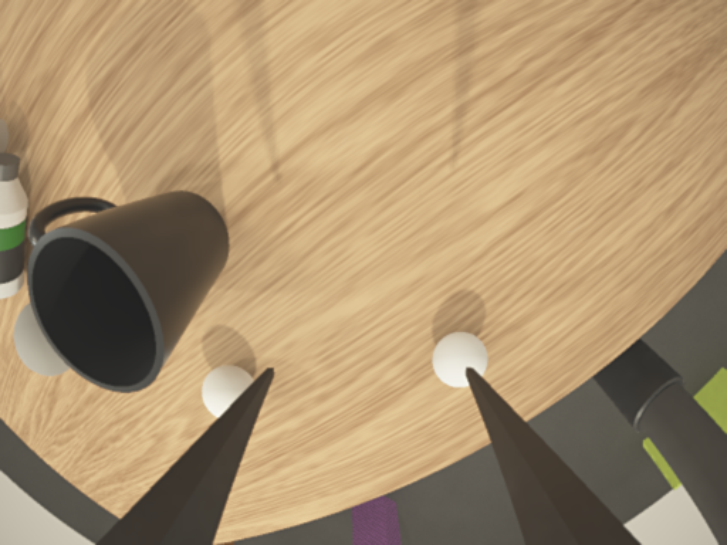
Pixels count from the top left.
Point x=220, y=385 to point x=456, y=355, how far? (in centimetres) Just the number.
16.4
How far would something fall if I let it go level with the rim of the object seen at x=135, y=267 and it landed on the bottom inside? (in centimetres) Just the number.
10.2
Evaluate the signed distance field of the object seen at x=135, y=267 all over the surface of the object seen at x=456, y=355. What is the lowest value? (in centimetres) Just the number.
15.3
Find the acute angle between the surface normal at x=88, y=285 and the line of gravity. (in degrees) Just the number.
87
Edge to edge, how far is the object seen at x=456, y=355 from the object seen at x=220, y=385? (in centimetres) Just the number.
13.2
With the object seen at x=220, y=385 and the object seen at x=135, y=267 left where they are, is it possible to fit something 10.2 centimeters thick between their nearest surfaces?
nope
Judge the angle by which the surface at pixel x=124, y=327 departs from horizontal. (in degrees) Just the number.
87
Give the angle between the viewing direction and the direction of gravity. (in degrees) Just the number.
23
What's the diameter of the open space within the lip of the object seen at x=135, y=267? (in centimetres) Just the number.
7.4
